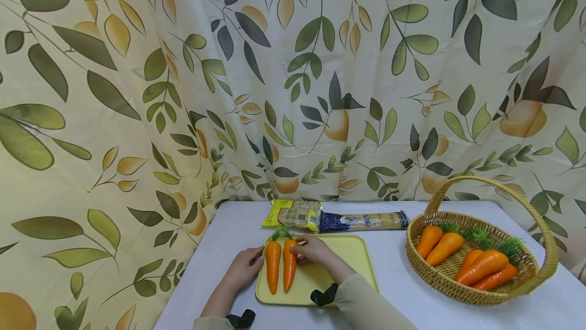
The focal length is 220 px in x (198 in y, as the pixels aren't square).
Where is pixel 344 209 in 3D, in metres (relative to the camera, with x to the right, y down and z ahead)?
(0.216, 0.174, 0.787)

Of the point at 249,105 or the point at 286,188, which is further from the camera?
the point at 286,188

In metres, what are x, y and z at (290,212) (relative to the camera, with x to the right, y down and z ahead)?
(0.023, 0.179, 0.749)

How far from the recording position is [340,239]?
66.7 centimetres

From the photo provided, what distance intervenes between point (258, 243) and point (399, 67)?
70.0cm

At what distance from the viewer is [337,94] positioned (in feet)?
2.045

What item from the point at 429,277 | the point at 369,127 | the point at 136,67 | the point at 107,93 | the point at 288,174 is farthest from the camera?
the point at 288,174

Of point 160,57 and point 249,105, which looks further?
point 249,105

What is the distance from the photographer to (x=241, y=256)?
609 millimetres

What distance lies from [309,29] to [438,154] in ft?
1.848

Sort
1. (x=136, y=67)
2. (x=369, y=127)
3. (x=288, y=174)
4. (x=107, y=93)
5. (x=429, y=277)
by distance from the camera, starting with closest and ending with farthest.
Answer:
1. (x=107, y=93)
2. (x=136, y=67)
3. (x=429, y=277)
4. (x=369, y=127)
5. (x=288, y=174)

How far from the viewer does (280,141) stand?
71.3 centimetres

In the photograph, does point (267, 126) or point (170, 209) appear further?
point (267, 126)

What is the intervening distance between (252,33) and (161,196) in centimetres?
51.3

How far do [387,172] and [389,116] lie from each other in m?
0.206

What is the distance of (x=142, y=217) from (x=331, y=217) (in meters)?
0.529

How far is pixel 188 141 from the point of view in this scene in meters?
0.623

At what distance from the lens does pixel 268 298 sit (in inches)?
21.67

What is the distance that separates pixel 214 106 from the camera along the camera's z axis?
0.670 m

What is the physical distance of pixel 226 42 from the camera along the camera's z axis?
0.589 meters

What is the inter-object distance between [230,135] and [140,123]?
278mm

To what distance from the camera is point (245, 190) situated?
0.903 meters

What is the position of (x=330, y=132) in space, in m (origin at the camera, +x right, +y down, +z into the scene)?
(0.145, -0.114, 0.688)
